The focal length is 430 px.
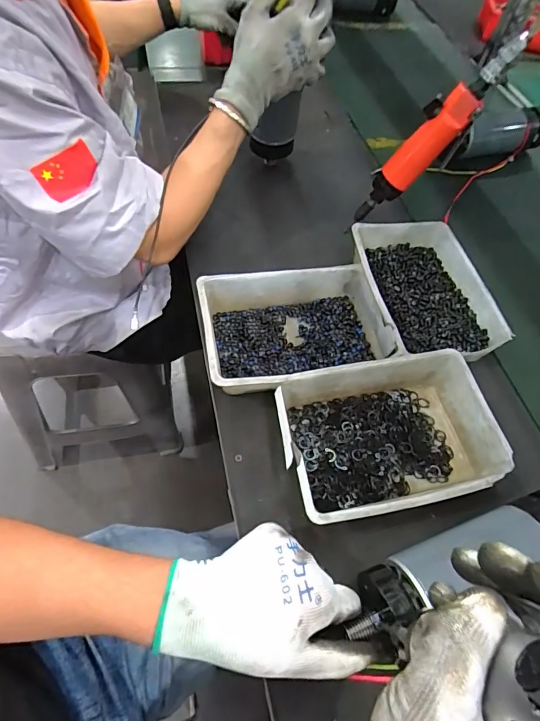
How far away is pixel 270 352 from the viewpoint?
489mm

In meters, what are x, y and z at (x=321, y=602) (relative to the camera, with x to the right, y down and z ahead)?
(0.036, 0.170, 0.300)

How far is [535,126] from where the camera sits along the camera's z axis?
0.80 metres

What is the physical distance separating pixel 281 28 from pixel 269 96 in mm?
67

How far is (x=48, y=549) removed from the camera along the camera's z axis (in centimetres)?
33.2

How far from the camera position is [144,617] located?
0.985 ft

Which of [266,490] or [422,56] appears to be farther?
[422,56]

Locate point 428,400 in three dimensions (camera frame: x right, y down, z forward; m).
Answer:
(0.178, 0.045, 0.478)

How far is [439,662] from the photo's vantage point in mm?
164

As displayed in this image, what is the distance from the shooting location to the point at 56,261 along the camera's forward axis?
603 millimetres

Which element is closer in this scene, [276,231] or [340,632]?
[340,632]

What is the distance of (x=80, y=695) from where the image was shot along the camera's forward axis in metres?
0.38

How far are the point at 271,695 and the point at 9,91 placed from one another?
52.5 cm

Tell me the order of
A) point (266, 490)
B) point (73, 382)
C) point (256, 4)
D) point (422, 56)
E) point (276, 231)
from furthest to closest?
point (73, 382), point (422, 56), point (276, 231), point (256, 4), point (266, 490)

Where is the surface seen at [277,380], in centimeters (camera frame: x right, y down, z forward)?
(0.8, 1.9, 42.1)

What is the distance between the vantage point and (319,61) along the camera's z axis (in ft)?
1.64

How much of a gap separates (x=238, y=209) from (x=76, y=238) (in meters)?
0.29

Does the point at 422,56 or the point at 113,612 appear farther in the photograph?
the point at 422,56

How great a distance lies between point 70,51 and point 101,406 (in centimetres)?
106.5

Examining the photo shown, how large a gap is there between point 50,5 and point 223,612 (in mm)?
548

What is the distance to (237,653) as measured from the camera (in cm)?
29.6

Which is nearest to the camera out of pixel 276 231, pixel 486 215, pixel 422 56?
pixel 276 231

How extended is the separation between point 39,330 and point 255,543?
50.9 centimetres
